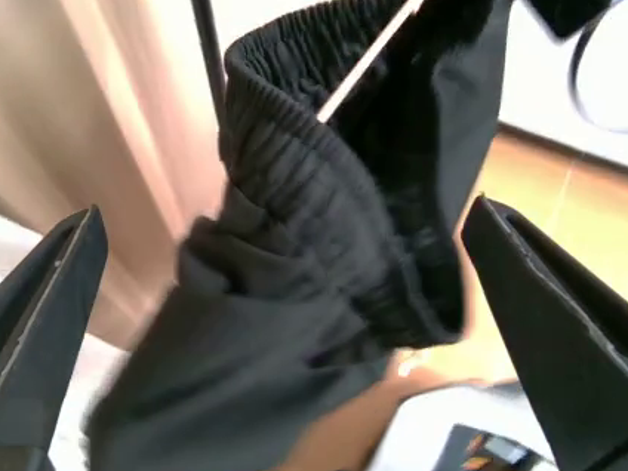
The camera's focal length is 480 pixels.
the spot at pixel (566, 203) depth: 1.63 m
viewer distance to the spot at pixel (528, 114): 1.66 m
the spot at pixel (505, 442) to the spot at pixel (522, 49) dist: 1.09 m
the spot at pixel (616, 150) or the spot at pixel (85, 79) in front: the spot at pixel (85, 79)
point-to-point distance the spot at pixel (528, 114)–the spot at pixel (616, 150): 0.28 m
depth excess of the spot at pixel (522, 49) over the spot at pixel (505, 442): 0.51 m
